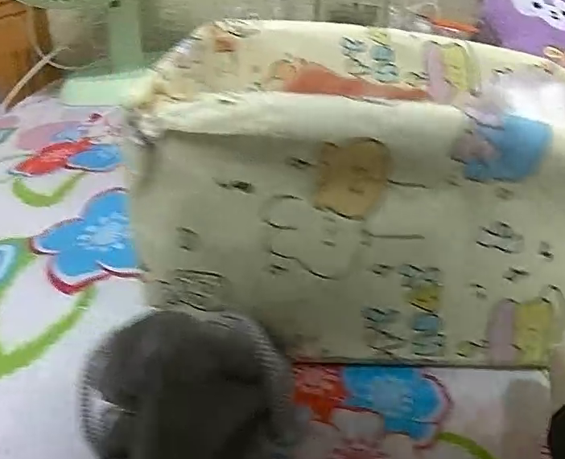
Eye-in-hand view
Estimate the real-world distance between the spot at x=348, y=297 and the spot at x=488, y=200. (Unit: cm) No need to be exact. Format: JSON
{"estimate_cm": 5}

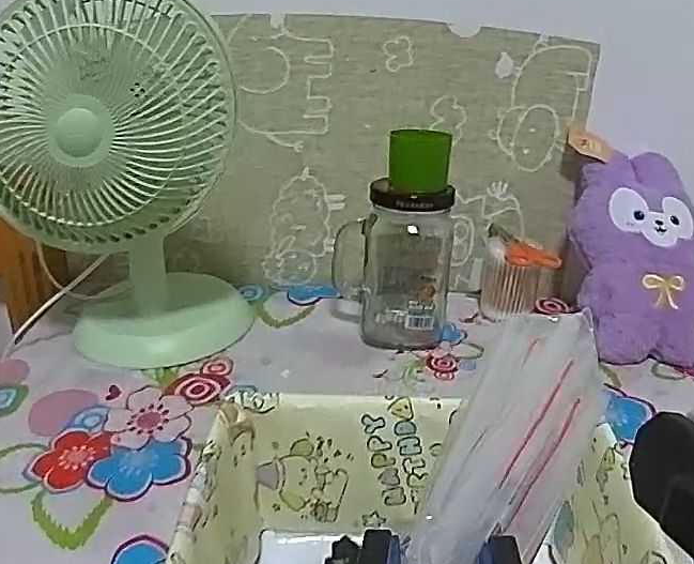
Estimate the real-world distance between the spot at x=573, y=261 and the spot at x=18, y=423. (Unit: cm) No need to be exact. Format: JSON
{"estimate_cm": 55}

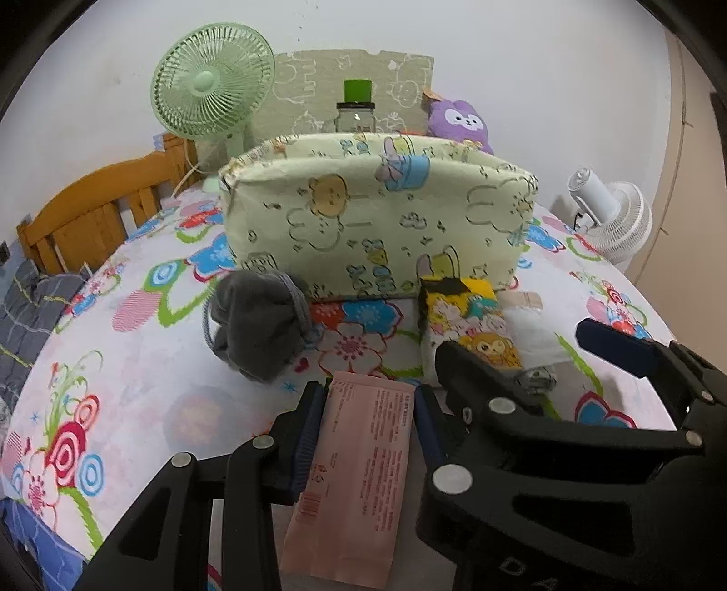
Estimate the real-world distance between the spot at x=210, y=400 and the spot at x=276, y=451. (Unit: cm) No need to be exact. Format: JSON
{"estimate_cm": 8}

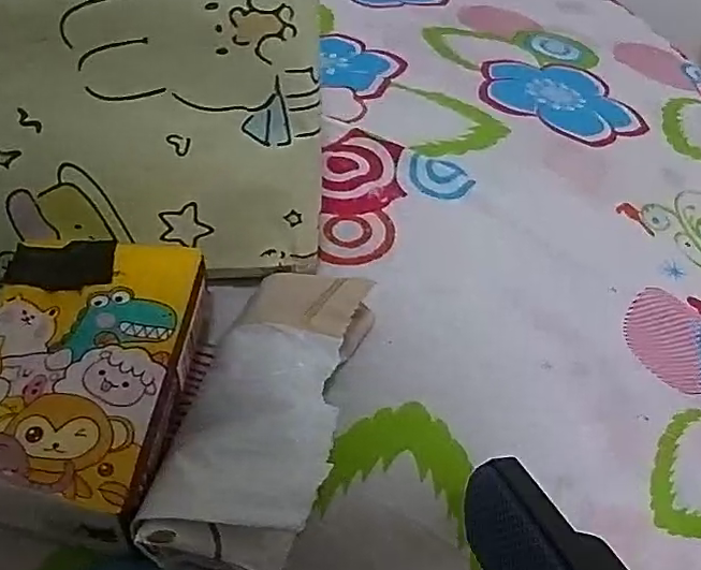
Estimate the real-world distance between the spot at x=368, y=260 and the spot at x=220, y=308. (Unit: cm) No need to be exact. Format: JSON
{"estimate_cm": 5}

